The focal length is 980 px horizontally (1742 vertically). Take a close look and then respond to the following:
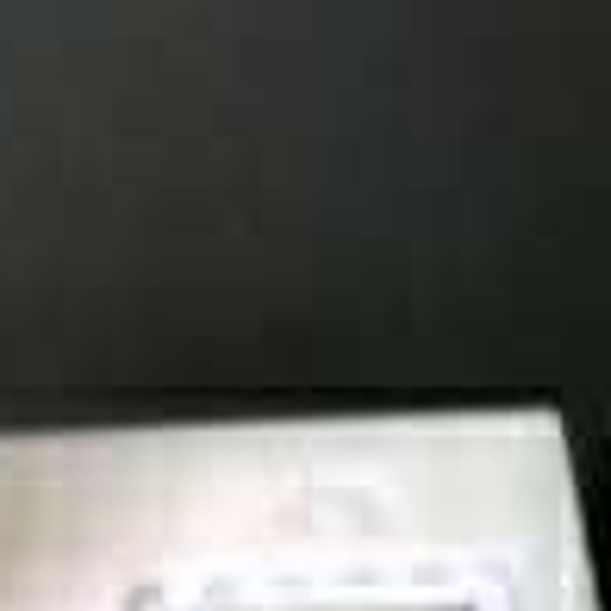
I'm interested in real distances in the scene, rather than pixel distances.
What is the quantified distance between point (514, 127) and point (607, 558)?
0.081 feet

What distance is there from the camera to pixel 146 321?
93mm

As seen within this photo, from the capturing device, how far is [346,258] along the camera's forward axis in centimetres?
8.9

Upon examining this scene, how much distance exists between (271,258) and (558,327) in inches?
1.03

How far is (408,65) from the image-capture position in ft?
0.283

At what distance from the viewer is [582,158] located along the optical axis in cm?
8.5

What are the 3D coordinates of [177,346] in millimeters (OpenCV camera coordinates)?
(-12, 2, 93)

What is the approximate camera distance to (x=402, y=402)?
9.1 centimetres

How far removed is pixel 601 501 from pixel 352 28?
3.3 centimetres

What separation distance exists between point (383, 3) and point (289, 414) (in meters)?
0.023

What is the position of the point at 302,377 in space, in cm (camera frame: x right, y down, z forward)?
(0.0, 0.4, 9.2)

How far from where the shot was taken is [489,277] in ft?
0.287

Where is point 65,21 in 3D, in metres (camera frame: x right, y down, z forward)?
(-0.021, -0.014, 0.090)

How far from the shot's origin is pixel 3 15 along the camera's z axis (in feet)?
0.298

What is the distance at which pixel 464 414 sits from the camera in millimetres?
89

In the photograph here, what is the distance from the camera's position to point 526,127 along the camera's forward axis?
85mm
